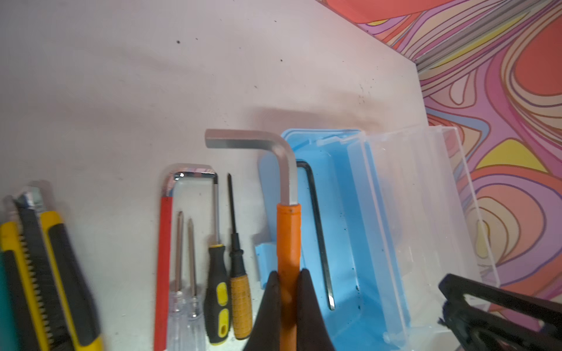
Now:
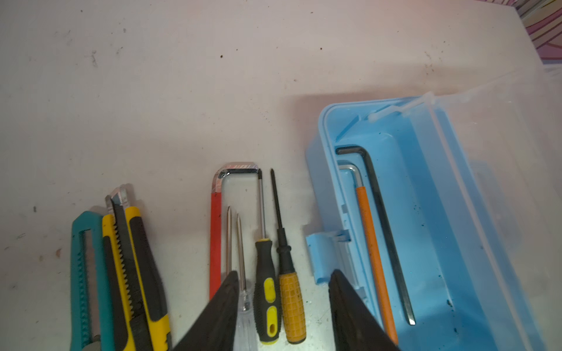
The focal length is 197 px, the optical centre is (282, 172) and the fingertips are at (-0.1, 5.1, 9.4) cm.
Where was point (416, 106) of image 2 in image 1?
[352, 140]
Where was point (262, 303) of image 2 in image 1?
[215, 308]
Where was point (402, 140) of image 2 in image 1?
[337, 159]
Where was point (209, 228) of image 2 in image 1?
[157, 235]
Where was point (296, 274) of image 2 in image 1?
[247, 276]
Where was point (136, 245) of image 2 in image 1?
[59, 259]
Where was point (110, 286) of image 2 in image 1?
[14, 311]
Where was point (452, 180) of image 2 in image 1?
[371, 201]
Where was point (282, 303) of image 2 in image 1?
[233, 304]
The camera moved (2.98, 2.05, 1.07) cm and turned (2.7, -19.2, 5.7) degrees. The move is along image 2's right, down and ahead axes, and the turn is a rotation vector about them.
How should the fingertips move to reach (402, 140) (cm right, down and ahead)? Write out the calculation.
In image 1: (337, 159)
Lens distortion: small, but non-square pixels can throw off triangulation
Estimated depth ≈ 27.5 cm
Right of the camera ≈ 16.7 cm
Down from the camera ≈ -4.2 cm
Offset = (right, down, depth) − fingertips = (16.7, -4.2, 27.5) − (-0.1, 5.1, 9.4) = (16.8, -9.3, 18.1) cm
Is that point where the fingertips would close? no
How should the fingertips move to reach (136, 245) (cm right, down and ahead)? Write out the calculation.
In image 1: (59, 259)
Lens distortion: small
Without the rotation = (59, 259) rotated by (-2.7, 19.2, -5.7) degrees = (176, 262)
Shift in x = 176 − 136 = 40 px
Pixels from centre = 176 − 282 = -106 px
Depth = (focal length × move right − pixels from centre × move ahead) ÷ shift = (197 × 2.98 − (-106) × 1.07) ÷ 40 = (587.06 − (-113.42)) ÷ 40 = 700.48 ÷ 40 = 17.5 cm
Right of the camera ≈ -13.0 cm
Down from the camera ≈ 6.1 cm
Offset = (right, down, depth) − fingertips = (-13.0, 6.1, 17.5) − (-0.1, 5.1, 9.4) = (-12.9, 1.0, 8.1) cm
Is that point where the fingertips would close? no
